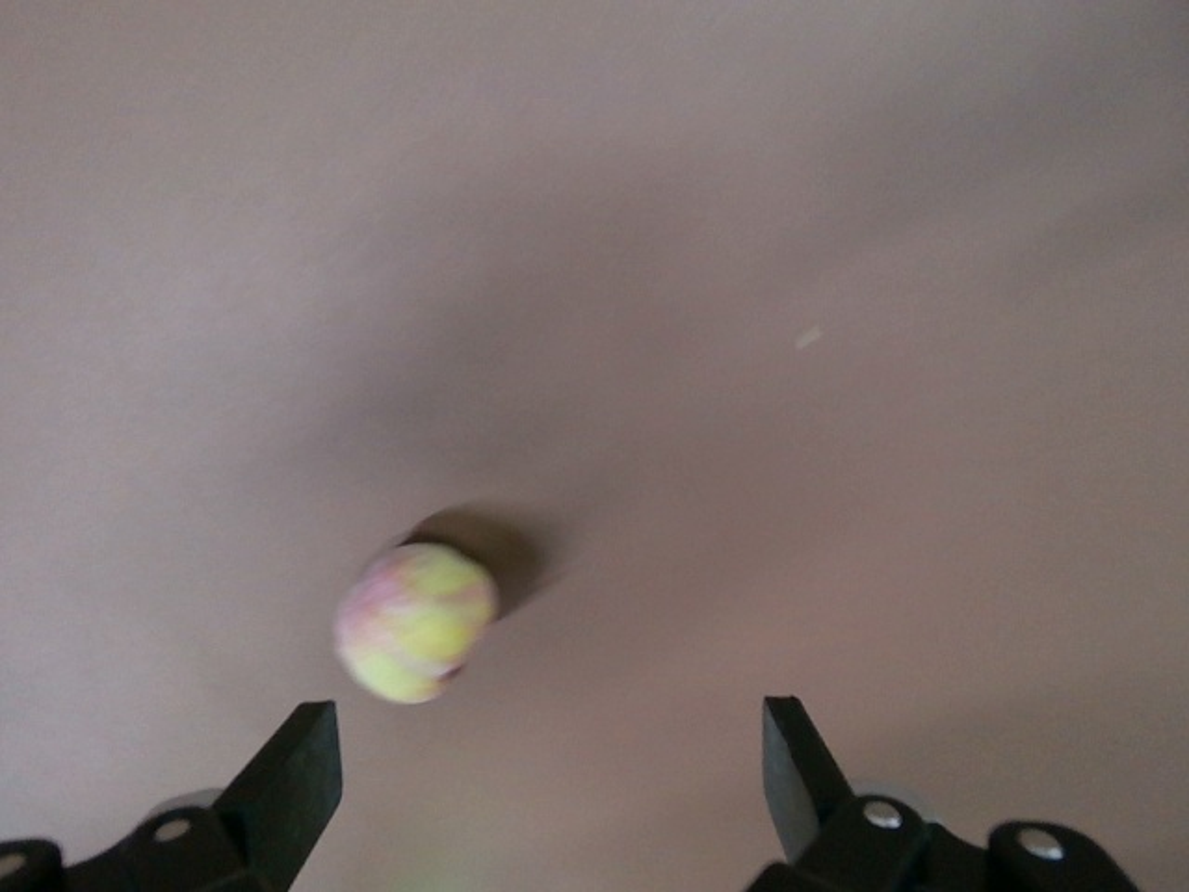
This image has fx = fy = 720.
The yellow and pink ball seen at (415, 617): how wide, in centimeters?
6.5 cm

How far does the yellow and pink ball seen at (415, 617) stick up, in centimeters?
7.1 cm

